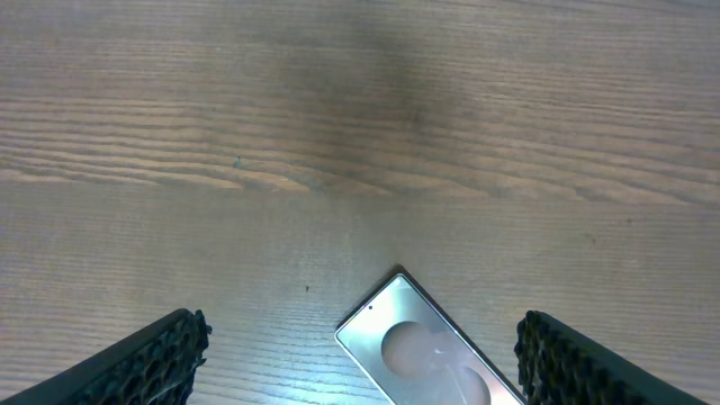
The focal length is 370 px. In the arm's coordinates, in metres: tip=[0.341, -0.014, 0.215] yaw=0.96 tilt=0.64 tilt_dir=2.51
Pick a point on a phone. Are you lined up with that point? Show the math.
Phone: pixel (398, 335)
Where the gripper would land if lowered vertically: (356, 290)
Gap right in the picture ≈ 0.036 m
Gap up in the picture ≈ -0.037 m
Picture right, in the arm's axes = (cos(yaw), sin(yaw)) = (cos(0.96), sin(0.96)) = (0.574, 0.819)
Picture up, in the arm's axes = (-sin(yaw), cos(yaw)) = (-0.819, 0.574)
Move = gap right × picture right + gap up × picture up = 0.036 × (0.574, 0.819) + (-0.037) × (-0.819, 0.574) = (0.051, 0.008) m
Goal = tip + move = (0.341, -0.014) + (0.051, 0.008) = (0.392, -0.006) m
Length of the move = √(0.051² + 0.008²) = 0.052 m
Lined up (within 0.02 m)? 0.052 ≥ 0.02, so no
